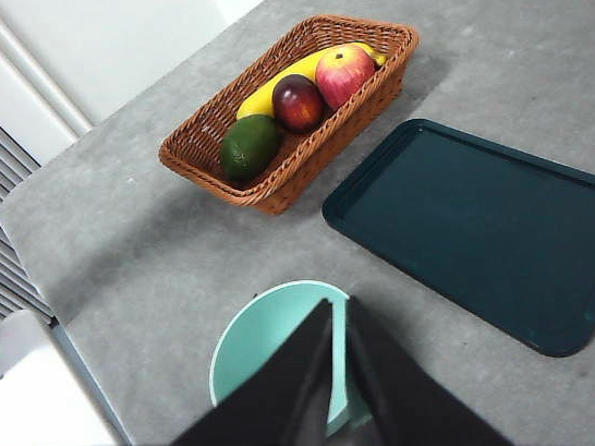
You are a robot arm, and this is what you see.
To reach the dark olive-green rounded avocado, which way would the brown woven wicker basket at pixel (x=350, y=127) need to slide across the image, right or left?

Left

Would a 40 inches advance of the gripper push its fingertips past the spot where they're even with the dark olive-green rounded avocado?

Yes

